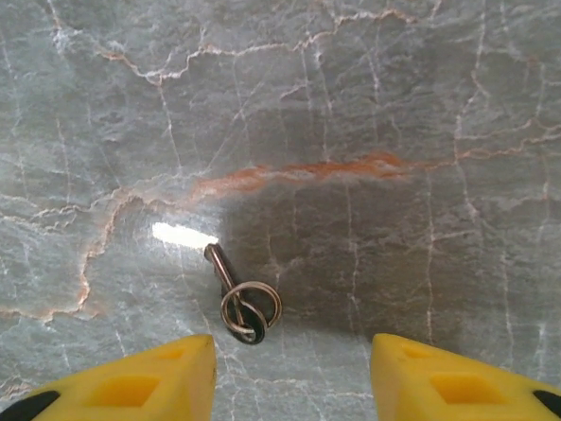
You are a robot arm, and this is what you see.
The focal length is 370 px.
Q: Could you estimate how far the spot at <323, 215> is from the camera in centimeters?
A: Roughly 9.2 cm.
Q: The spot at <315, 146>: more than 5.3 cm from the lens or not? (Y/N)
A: Y.
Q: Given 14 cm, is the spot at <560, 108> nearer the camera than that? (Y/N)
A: Y.
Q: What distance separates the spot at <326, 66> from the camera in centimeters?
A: Roughly 8.1 cm.
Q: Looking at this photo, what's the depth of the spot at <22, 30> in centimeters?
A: Roughly 9.3 cm.
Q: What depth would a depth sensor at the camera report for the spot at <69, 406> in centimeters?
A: Roughly 6.1 cm.
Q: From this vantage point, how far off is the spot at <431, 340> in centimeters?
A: Roughly 9.6 cm.
